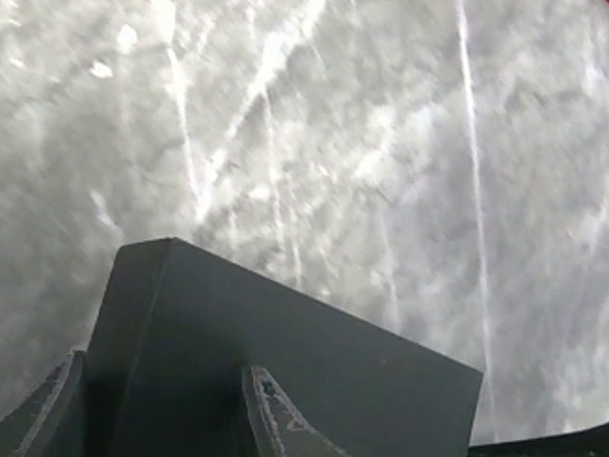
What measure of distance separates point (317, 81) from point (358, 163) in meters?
0.025

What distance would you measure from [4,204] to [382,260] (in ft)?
0.355

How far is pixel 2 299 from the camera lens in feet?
0.470

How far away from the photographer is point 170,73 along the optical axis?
0.571 ft

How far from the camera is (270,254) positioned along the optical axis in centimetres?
18.8

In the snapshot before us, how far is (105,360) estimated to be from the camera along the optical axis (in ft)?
0.471

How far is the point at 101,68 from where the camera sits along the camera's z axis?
0.163 metres

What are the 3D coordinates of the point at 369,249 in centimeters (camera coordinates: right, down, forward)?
(1.8, 0.6, 21.0)

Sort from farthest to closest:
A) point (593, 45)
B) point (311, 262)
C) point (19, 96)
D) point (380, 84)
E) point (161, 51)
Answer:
point (593, 45) → point (380, 84) → point (311, 262) → point (161, 51) → point (19, 96)

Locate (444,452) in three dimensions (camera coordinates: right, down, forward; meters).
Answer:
(0.036, 0.057, 0.189)

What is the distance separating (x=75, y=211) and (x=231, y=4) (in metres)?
0.068

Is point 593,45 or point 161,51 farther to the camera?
point 593,45

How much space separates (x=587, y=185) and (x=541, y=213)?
0.030 meters

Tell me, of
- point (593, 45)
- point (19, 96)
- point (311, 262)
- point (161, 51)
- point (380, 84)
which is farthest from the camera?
point (593, 45)

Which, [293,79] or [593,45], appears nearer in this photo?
[293,79]

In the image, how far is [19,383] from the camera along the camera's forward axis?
5.66 inches

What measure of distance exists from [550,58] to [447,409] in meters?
0.139

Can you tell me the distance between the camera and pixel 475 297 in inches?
9.31

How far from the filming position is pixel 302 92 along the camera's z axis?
0.199m

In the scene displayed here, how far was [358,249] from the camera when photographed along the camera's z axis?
8.16 inches

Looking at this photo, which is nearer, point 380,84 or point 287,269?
point 287,269

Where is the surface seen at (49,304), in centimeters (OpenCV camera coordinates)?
(-5.4, 1.6, 15.0)

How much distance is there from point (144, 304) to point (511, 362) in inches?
5.70
